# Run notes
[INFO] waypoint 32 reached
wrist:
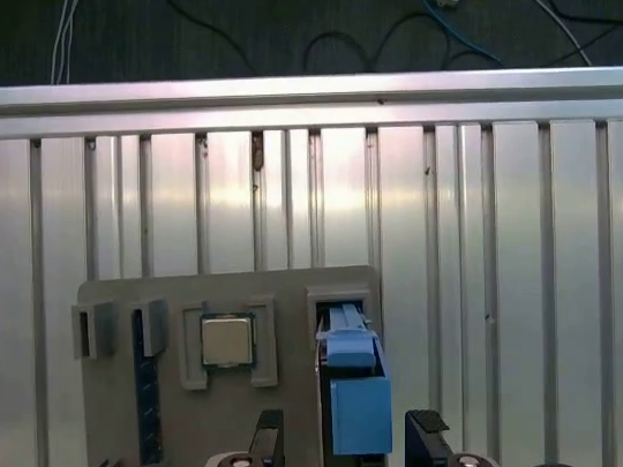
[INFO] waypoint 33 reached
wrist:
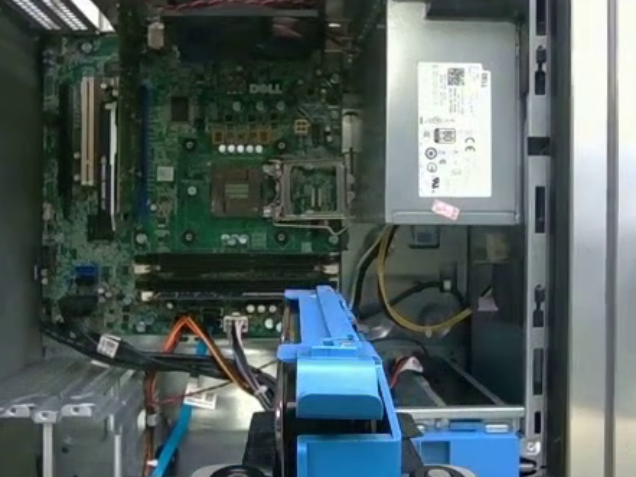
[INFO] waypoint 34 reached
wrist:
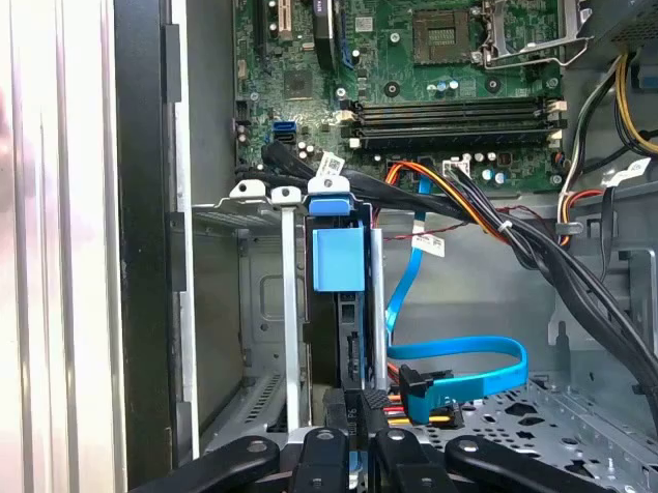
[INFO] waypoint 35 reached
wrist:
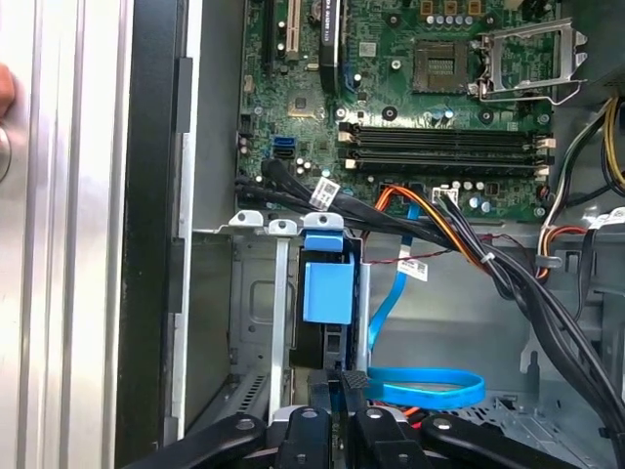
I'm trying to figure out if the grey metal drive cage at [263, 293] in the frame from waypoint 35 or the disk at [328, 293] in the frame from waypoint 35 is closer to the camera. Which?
disk
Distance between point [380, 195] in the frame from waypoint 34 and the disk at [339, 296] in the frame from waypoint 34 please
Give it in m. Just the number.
0.092
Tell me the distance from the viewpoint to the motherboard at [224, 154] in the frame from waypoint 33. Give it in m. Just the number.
0.462
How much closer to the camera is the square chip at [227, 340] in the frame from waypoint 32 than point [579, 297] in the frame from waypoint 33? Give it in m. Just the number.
0.215
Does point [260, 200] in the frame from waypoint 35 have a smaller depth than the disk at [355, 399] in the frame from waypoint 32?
No
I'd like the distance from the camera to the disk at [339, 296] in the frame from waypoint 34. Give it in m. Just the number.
0.175
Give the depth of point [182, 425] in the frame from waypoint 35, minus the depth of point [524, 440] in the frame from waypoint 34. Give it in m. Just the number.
-0.062
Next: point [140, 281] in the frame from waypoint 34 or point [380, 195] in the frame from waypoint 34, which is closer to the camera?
point [140, 281] in the frame from waypoint 34
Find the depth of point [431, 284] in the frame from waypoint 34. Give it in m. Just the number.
0.326
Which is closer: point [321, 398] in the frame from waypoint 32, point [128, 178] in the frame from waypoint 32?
point [321, 398] in the frame from waypoint 32
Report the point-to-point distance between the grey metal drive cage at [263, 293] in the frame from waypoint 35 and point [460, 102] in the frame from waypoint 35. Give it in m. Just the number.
0.221
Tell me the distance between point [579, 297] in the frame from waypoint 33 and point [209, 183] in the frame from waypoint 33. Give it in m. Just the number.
0.335
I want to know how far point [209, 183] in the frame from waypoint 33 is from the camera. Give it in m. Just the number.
0.461
